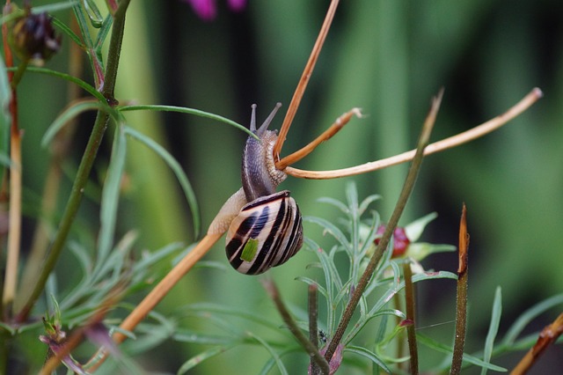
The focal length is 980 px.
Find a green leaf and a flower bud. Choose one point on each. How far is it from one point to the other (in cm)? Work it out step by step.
Green leaf: at (112, 194), depth ~ 23.8 cm
Flower bud: at (33, 38), depth ~ 26.3 cm
Difference across the image ~ 4.9 cm
Depth difference = 26.3 - 23.8 = 2.5 cm
Total distance = sqrt(difference across the image**2 + depth difference**2) = sqrt(4.9**2 + 2.5**2) = 5.5 cm
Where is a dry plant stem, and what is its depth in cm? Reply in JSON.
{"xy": [388, 230], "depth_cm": 25.2}
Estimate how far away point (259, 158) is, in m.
0.368
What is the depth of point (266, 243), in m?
0.323
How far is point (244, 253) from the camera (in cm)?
32.2
